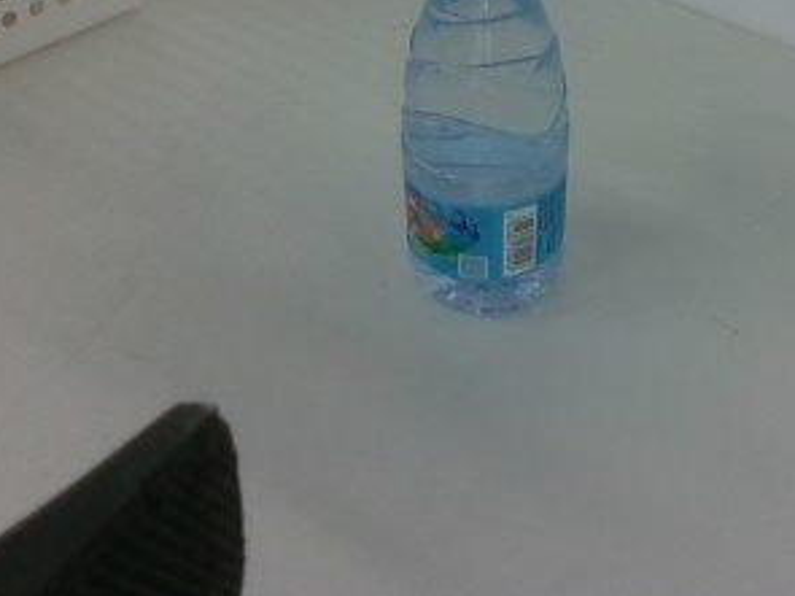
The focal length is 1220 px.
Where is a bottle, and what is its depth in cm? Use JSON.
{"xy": [486, 87], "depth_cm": 42.8}
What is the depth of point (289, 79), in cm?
63.2
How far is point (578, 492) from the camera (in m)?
0.430
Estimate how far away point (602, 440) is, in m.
0.449
